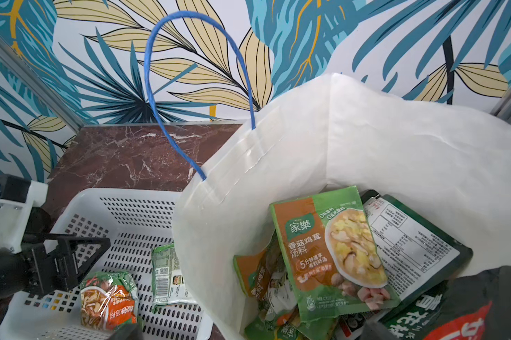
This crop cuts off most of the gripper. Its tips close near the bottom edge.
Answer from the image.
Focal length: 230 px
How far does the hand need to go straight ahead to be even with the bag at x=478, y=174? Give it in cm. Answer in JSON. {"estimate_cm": 15.3}
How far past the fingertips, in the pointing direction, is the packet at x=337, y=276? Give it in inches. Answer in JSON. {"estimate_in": 6.1}
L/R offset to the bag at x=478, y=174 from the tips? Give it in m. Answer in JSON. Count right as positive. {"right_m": 0.221}
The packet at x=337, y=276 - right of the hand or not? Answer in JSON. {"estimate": true}
